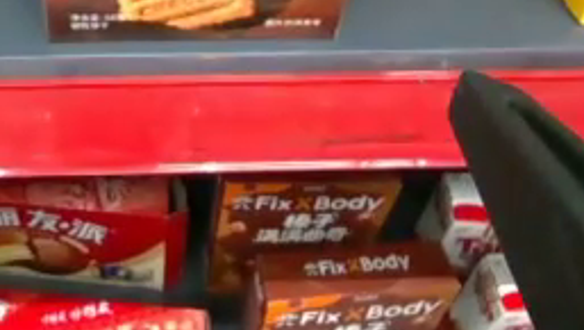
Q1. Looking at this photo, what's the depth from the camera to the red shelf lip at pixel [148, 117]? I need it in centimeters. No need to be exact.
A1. Somewhere near 28 cm.

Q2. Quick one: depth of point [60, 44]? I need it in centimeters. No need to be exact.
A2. Approximately 27 cm.

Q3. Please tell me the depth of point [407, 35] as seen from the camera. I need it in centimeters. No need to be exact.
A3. I'd estimate 31 cm.

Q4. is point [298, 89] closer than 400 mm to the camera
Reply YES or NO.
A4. YES

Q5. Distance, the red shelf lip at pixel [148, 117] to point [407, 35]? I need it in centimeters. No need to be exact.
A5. Around 11 cm, point to point.

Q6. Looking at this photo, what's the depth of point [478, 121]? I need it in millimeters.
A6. 122 mm from the camera.

